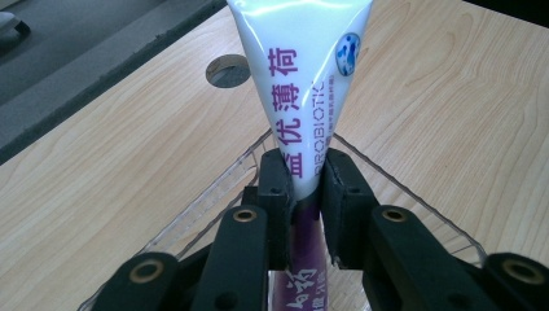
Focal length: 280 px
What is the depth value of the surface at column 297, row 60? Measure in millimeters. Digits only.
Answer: 74
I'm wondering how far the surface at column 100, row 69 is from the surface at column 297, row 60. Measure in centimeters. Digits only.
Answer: 137.5
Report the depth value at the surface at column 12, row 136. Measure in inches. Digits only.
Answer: 40.6
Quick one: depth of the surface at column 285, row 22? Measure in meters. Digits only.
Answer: 0.072
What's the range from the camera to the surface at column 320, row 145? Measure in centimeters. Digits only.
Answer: 8.5
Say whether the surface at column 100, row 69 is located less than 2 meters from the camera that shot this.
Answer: yes
